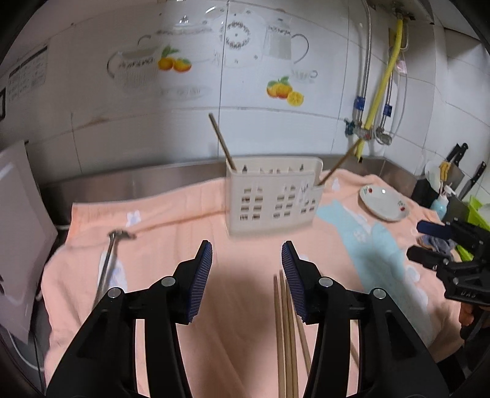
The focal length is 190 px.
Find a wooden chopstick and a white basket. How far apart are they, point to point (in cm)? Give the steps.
Wooden chopstick: at (279, 339), depth ~ 19.7 cm
White basket: at (271, 194), depth ~ 31.5 cm
Offset across the image ~ 19.5 cm
Depth offset = 31.5 - 19.7 = 11.8 cm
Straight-line distance = sqrt(offset across the image**2 + depth offset**2) = sqrt(19.5**2 + 11.8**2) = 22.8 cm
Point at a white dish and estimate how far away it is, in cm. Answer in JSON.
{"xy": [385, 203], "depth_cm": 49.3}
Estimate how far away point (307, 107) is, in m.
0.406
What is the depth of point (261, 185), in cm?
30.1
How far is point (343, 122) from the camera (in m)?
0.464
